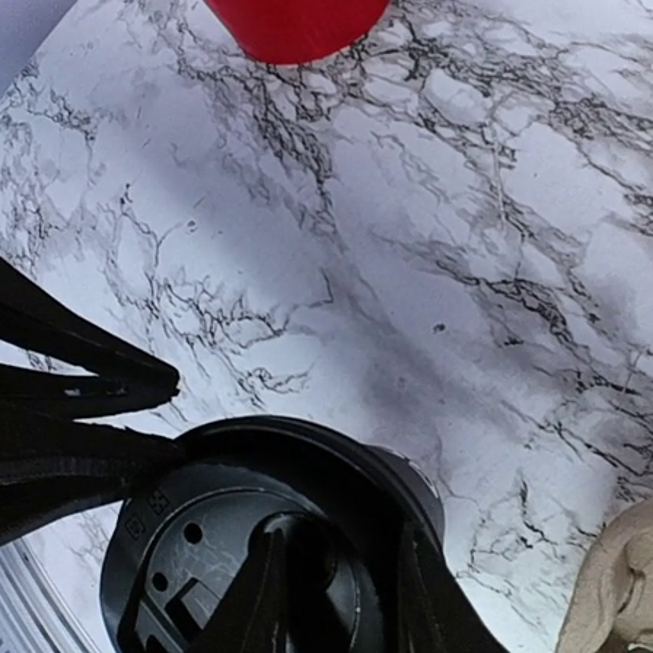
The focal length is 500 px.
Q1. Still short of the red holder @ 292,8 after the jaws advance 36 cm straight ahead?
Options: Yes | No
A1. No

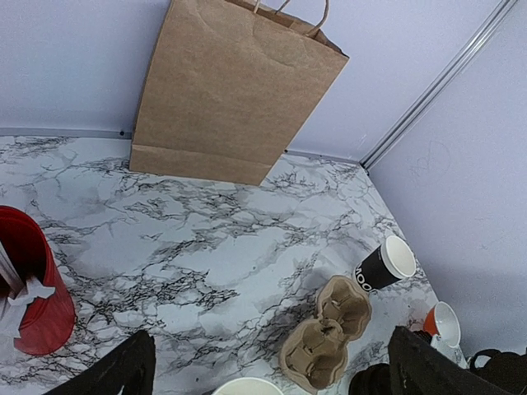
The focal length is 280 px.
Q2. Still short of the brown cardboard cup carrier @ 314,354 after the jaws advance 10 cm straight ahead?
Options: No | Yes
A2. Yes

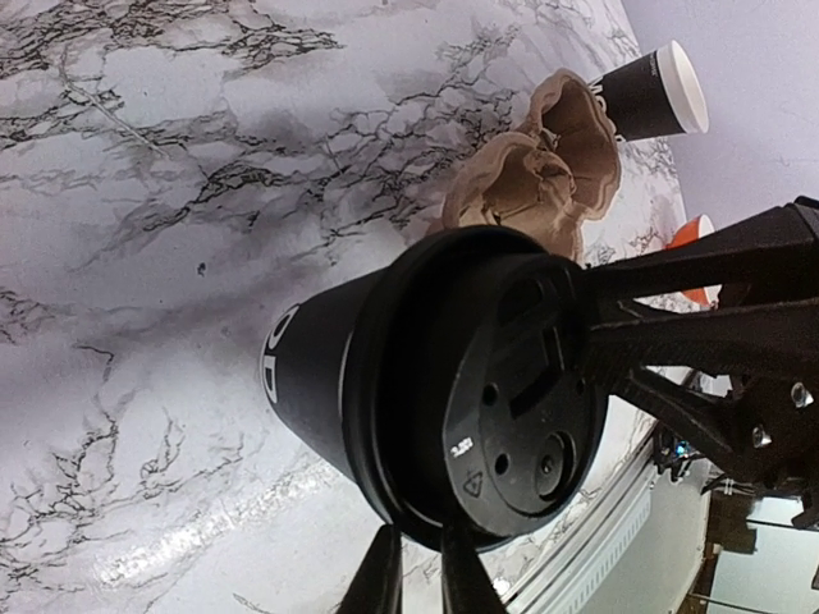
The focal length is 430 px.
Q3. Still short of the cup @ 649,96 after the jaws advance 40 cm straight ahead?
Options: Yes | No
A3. No

